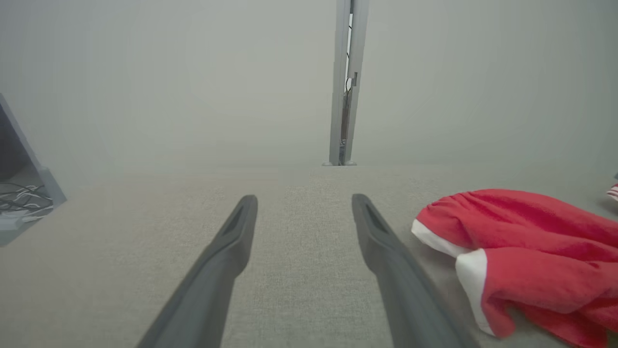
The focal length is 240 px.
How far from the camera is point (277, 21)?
1.770 ft

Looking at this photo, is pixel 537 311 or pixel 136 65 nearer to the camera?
pixel 537 311

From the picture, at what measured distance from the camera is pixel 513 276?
0.15m

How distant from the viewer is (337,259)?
0.24 m

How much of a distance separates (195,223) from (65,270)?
131 millimetres

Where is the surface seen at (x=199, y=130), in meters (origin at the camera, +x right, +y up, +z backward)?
(-0.307, 0.153, -0.668)

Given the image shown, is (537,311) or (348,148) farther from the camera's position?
(348,148)

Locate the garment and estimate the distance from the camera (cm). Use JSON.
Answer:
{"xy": [526, 251], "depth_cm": 16.1}

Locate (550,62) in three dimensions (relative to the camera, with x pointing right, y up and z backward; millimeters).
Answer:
(633, 320, -581)

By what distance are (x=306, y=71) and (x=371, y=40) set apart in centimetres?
17.2

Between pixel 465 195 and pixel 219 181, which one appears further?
pixel 219 181

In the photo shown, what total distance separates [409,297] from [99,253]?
1.044ft

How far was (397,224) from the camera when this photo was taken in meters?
0.28

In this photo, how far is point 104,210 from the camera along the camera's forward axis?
322 mm

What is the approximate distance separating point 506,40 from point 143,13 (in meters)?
0.87

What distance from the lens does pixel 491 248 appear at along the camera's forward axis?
182 mm

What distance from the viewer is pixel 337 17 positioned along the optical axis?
54.0 centimetres

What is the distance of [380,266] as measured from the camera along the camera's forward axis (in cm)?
7.4
